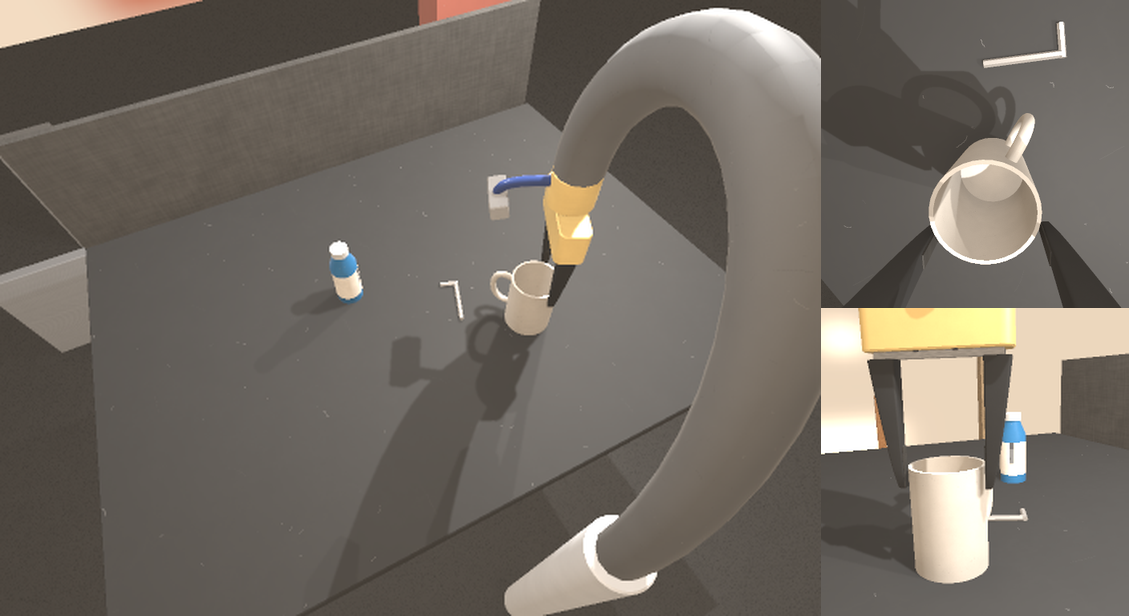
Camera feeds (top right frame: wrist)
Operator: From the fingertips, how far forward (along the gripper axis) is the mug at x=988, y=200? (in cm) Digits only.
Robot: 8.5
